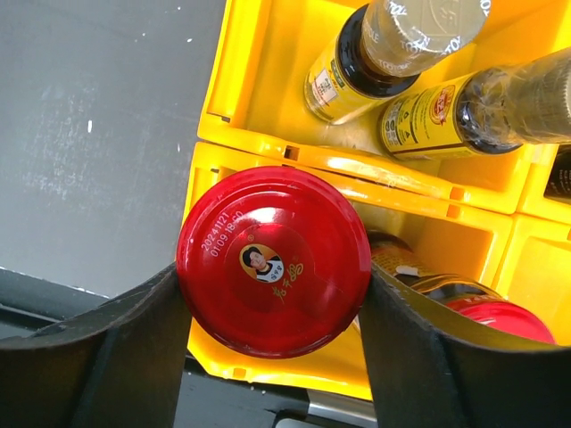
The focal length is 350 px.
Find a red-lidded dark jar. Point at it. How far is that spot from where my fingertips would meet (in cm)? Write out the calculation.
Where the fingertips would meet: at (276, 264), depth: about 14.9 cm
Red-lidded dark jar: at (274, 251), depth: about 11.5 cm
Forward = object depth - fingertip depth = 11.5 - 14.9 = -3.4 cm
Right of the fingertips: about 0.0 cm
Down from the fingertips: about -0.9 cm
Total distance = sqrt(forward^2 + right^2 + down^2) = sqrt((-3.4)^2 + 0.0^2 + (-0.9)^2) = 3.5 cm
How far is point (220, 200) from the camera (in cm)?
11.3
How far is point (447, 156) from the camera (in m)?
0.176
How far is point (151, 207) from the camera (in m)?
0.250
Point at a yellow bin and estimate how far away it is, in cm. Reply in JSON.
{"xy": [460, 240], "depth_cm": 20.7}
